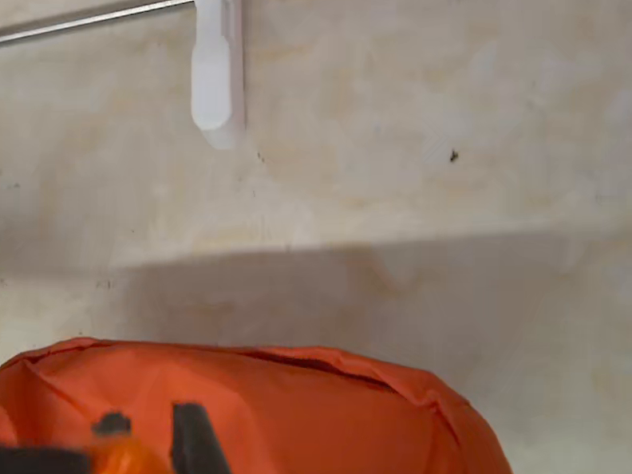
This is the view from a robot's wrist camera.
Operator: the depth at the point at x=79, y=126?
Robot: Somewhere near 45.3cm.
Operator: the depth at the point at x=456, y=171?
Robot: Somewhere near 41.4cm.
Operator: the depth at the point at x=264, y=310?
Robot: Somewhere near 41.0cm.
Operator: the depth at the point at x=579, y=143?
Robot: Somewhere near 41.1cm.
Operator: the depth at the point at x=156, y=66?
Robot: Somewhere near 45.4cm.
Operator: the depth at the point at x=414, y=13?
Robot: Somewhere near 43.8cm.
